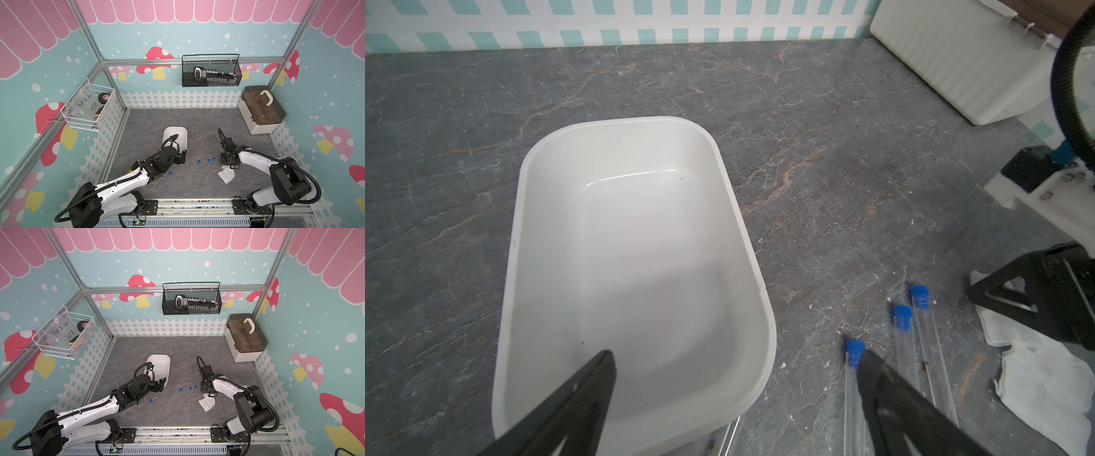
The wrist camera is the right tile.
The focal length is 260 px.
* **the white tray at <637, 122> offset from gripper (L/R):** left 9.1 centimetres
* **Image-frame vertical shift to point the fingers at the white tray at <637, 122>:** up
